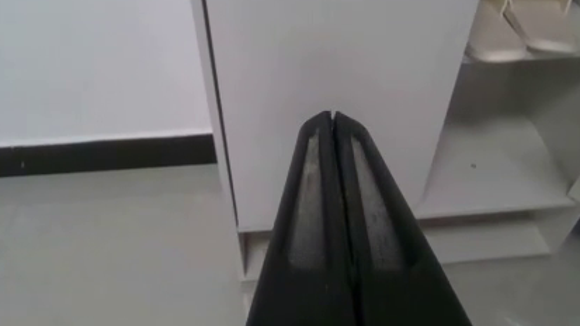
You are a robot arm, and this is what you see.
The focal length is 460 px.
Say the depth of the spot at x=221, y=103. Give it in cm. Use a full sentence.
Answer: From the viewpoint of this photo, the spot at x=221, y=103 is 35.5 cm away.
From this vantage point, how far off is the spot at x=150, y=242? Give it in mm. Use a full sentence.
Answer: From the viewpoint of this photo, the spot at x=150, y=242 is 598 mm away.
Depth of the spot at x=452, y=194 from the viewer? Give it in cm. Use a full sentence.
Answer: From where the picture was taken, the spot at x=452, y=194 is about 52.4 cm away.
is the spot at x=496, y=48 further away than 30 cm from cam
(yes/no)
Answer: Yes
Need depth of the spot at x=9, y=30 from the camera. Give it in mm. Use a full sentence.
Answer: The depth of the spot at x=9, y=30 is 519 mm.
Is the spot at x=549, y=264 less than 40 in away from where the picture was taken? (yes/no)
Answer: Yes
